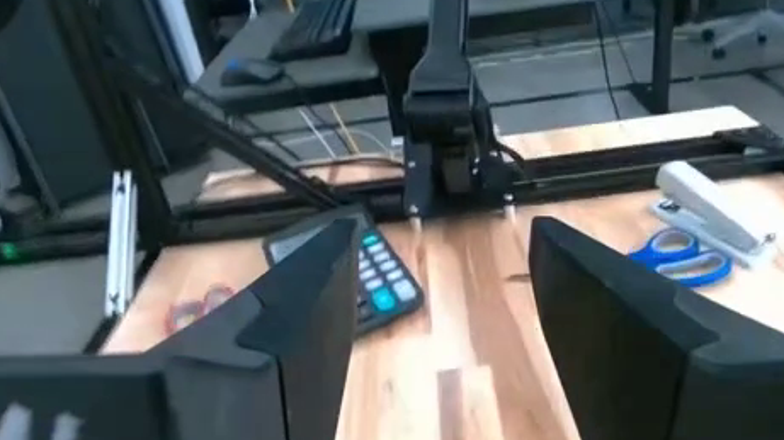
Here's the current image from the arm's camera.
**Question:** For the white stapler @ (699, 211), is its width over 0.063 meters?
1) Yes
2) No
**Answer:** 2)

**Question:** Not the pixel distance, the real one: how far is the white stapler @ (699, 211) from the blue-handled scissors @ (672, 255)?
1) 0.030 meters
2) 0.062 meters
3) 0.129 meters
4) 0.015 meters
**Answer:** 2)

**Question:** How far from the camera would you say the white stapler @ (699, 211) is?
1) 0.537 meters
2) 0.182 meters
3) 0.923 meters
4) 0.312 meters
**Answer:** 1)

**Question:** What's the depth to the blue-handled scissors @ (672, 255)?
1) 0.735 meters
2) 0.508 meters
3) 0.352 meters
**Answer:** 2)

